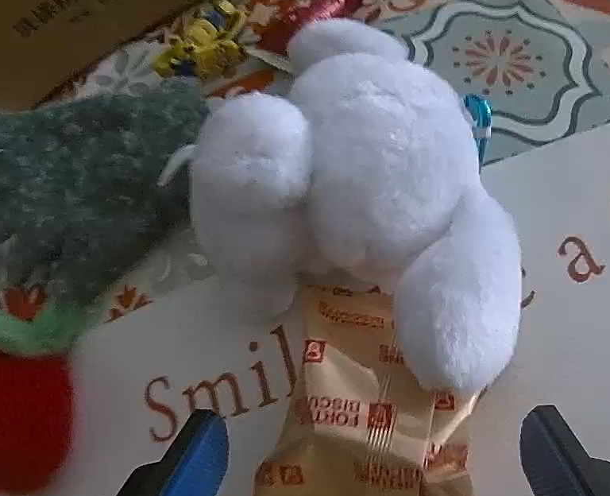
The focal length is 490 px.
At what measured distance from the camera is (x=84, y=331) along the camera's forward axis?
0.647ft

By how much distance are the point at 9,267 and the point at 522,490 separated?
0.23 metres

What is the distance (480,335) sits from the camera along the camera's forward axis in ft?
0.34

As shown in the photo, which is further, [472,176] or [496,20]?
[496,20]

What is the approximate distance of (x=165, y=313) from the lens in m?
0.19

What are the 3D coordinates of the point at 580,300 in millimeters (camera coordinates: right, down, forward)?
(88, 16, 140)

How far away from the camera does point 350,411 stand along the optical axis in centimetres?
11.3

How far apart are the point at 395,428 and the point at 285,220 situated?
0.200ft

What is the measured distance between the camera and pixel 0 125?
0.20m

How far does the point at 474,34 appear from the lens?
202 mm

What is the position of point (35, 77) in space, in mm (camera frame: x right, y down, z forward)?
(-177, -111, 270)

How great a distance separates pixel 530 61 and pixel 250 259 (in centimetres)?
14.7

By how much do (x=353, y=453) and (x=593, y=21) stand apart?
217 millimetres

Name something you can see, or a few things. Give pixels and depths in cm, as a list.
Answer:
- white plush animal (358, 184): 12.0 cm
- gold biscuit packet (366, 470): 10.8 cm

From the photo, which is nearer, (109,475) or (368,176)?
(368,176)

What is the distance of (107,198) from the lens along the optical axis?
0.644ft

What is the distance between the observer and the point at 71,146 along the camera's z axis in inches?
8.19

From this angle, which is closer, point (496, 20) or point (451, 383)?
point (451, 383)
